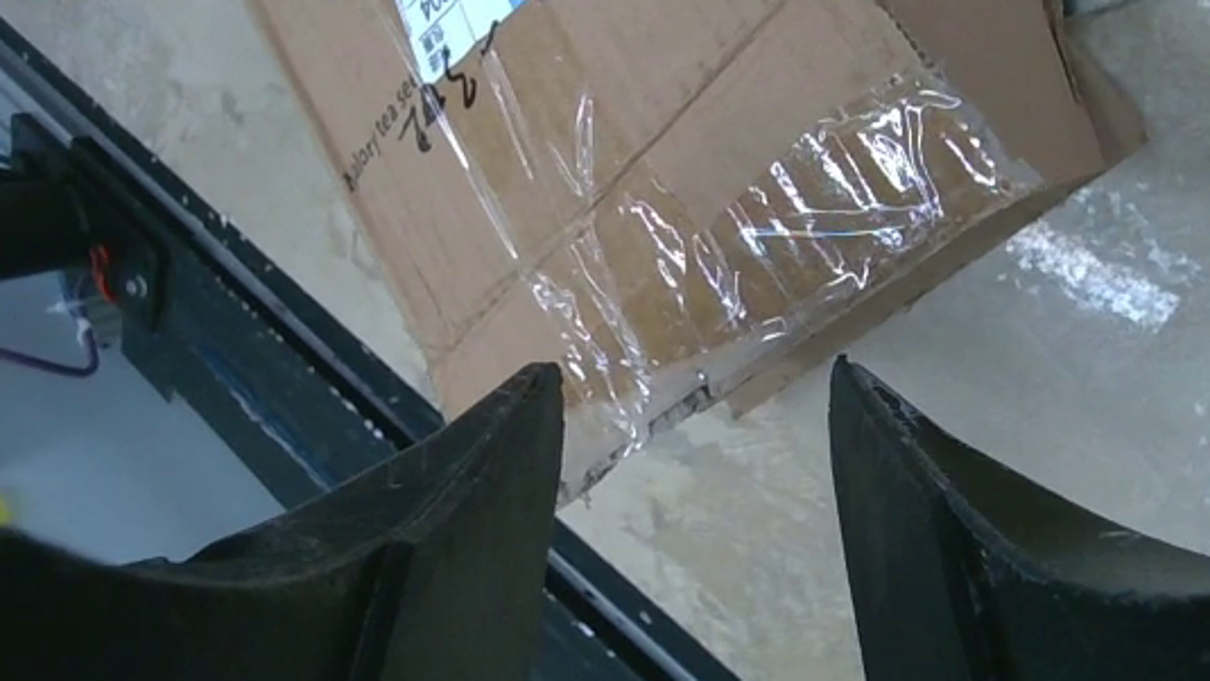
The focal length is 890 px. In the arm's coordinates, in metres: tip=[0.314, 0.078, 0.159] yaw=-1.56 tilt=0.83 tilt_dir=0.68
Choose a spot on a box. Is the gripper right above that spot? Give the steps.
Box: at (797, 89)
Where the gripper would land: (770, 337)
Error right in the image ≈ 0.003 m
Error up in the image ≈ 0.046 m
Image right, in the arm's axes = (cos(yaw), sin(yaw)) = (cos(-1.56), sin(-1.56)) = (0.011, -1.000)
Image up, in the arm's axes = (-sin(yaw), cos(yaw)) = (1.000, 0.011)
Move = error right × image right + error up × image up = 0.003 × (0.011, -1.000) + 0.046 × (1.000, 0.011) = (0.046, -0.002) m
Goal = tip + move = (0.314, 0.078) + (0.046, -0.002) = (0.360, 0.076) m
Distance to move = √(0.046² + (-0.002)²) = 0.046 m
Lined up (within 0.02 m)? 0.046 ≥ 0.02, so no
